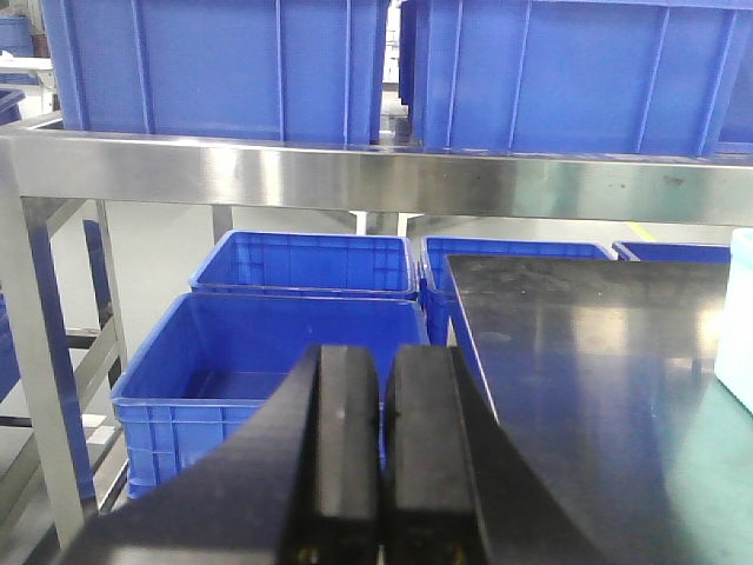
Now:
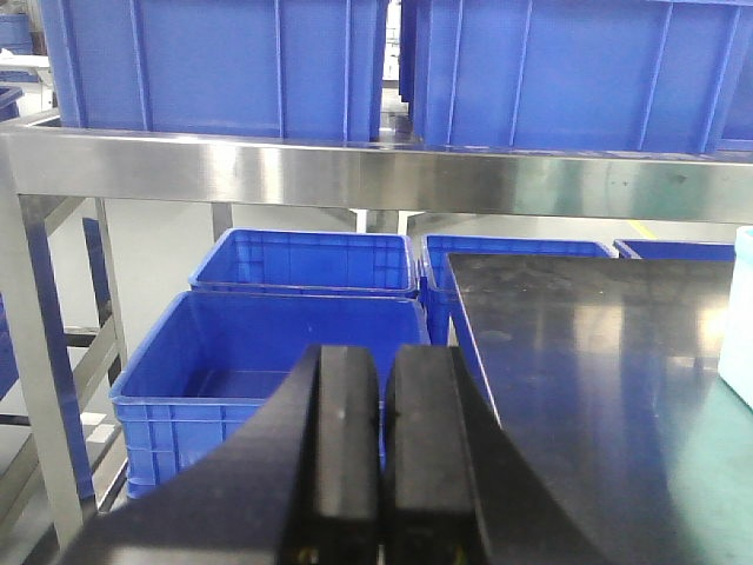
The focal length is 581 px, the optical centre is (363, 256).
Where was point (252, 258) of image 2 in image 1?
[252, 260]
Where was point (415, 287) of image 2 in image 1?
[415, 289]
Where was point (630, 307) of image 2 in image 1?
[628, 309]
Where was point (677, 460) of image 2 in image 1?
[674, 460]
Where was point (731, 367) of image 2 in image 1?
[727, 369]
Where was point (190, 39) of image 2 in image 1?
[191, 42]
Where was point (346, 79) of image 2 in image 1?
[346, 82]
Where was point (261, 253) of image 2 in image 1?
[261, 255]
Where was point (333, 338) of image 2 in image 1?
[333, 339]
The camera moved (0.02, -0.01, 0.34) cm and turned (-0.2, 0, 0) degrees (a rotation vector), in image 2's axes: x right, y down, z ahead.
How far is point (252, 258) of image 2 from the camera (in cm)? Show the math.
Match in image 1: (252, 260)
Lens distortion: small
Corrected for the turn = (252, 260) rotated by (0.2, 0, 0) degrees = (252, 258)
Shift in x = 252 - 252 = 0 px, too small to triangulate
Depth ≈ 133.9 cm
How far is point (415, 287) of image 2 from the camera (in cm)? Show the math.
Match in image 1: (415, 289)
Lens distortion: small
Corrected for the turn = (415, 289) rotated by (0.2, 0, 0) degrees = (415, 287)
Shift in x = 415 - 415 = 0 px, too small to triangulate
Depth ≈ 117.3 cm
